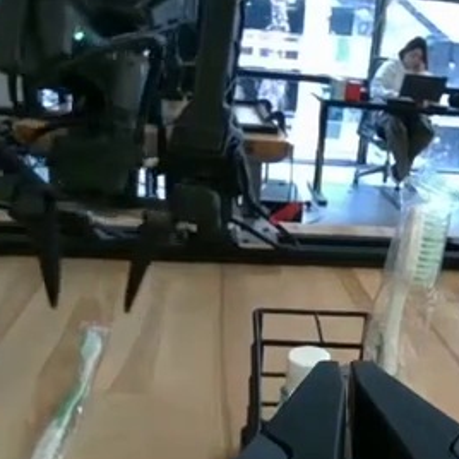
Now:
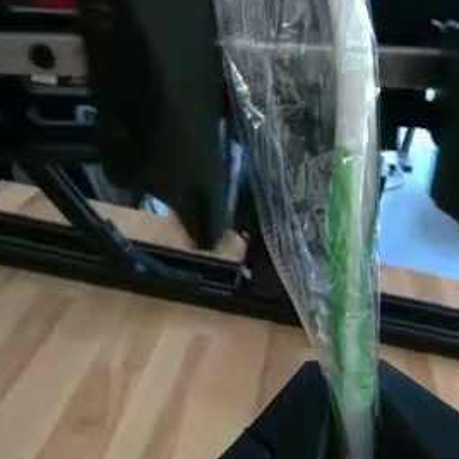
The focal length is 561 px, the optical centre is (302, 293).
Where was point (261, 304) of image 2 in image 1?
[209, 247]
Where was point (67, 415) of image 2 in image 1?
[69, 327]
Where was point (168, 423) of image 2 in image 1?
[152, 324]
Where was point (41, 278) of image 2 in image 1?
[19, 259]
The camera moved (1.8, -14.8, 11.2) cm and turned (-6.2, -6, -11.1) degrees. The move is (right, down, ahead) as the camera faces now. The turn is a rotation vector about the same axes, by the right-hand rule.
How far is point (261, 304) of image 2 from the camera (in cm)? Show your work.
Same point in image 1: (209, 247)
Lens distortion: small
With the camera's turn undone = (209, 247) rotated by (6.2, 6, 11.1) degrees = (284, 175)
Disparity in y = 175 - 304 = -129 px
Pixels from centre = 175 - 293 = -118 px
Depth = (focal length * move down - pixels from centre * move ahead) / disparity = (561 * (-14.8) - (-118) * 11.2) / (-129) = (-8302.8 - (-1321.6)) / (-129) = -6981.2 / (-129) = 54.1 cm
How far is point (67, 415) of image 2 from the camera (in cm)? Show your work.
Same point in image 1: (69, 327)
Lens distortion: small
With the camera's turn undone = (69, 327) rotated by (6.2, 6, 11.1) degrees = (138, 228)
Disparity in y = 228 - 415 = -187 px
Pixels from centre = 228 - 293 = -65 px
Depth = (focal length * move down - pixels from centre * move ahead) / disparity = (561 * (-14.8) - (-65) * 11.2) / (-187) = (-8302.8 - (-728)) / (-187) = -7574.8 / (-187) = 40.5 cm
